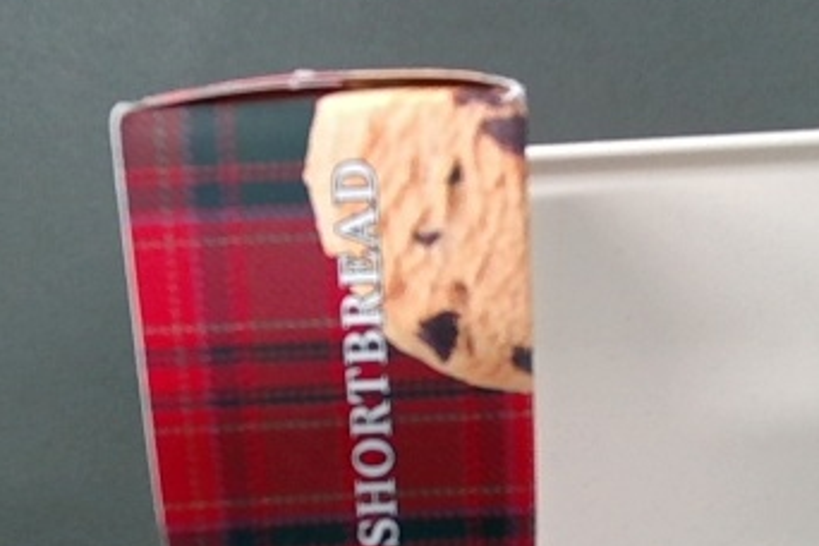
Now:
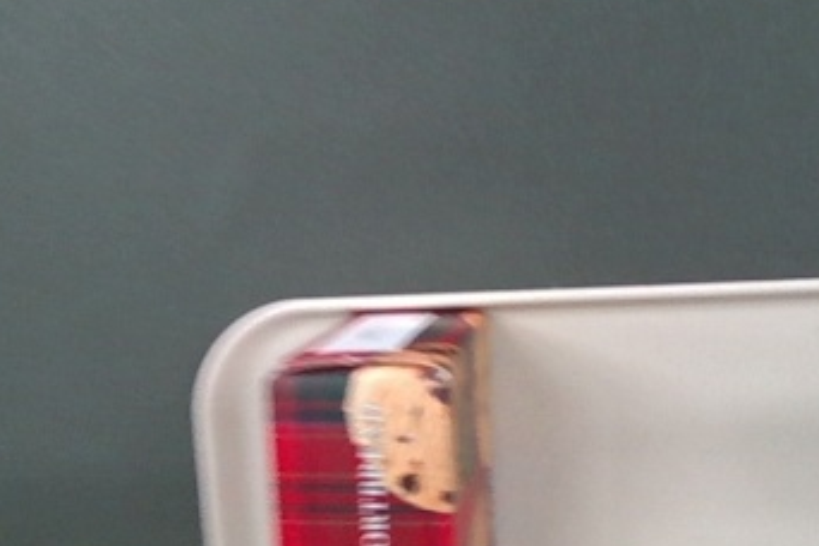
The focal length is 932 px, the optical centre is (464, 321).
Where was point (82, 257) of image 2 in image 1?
[71, 142]
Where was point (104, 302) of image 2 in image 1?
[95, 193]
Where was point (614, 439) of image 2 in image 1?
[664, 338]
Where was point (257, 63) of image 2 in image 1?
out of view
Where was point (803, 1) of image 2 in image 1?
out of view
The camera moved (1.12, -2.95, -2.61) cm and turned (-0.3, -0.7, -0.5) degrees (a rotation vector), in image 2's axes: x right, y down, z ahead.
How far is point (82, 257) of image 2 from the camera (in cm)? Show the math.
In image 1: (71, 142)
Lens distortion: small
Corrected for the turn = (71, 142) rotated by (0.3, 0.7, 0.5) degrees = (86, 134)
Shift in y = 134 − 257 = -123 px
Pixels from centre = 134 − 321 = -187 px
Depth = (focal length × move down − pixels from centre × move ahead) ÷ shift = (932 × (-2.95) − (-187) × (-2.61)) ÷ (-123) = (-2749.4 − 488.07) ÷ (-123) = -3237.47 ÷ (-123) = 26.3 cm
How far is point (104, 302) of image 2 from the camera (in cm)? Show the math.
In image 1: (95, 193)
Lens distortion: small
Corrected for the turn = (95, 193) rotated by (0.3, 0.7, 0.5) degrees = (109, 185)
Shift in y = 185 − 302 = -117 px
Pixels from centre = 185 − 321 = -136 px
Depth = (focal length × move down − pixels from centre × move ahead) ÷ shift = (932 × (-2.95) − (-136) × (-2.61)) ÷ (-117) = (-2749.4 − 354.96) ÷ (-117) = -3104.36 ÷ (-117) = 26.5 cm
